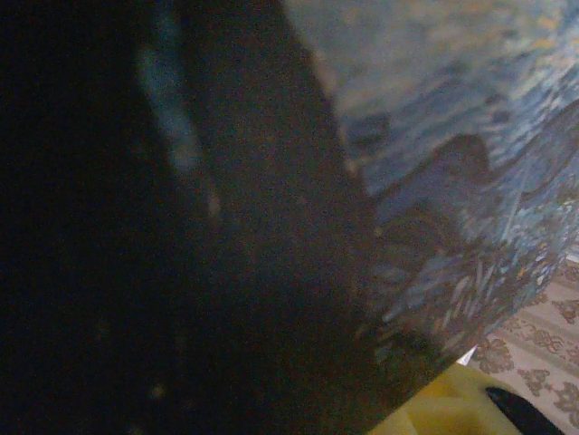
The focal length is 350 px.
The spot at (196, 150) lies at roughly 34 mm from the camera.
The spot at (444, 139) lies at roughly 49 mm from the camera.
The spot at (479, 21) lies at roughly 45 mm from the camera.
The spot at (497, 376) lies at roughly 615 mm from the camera.
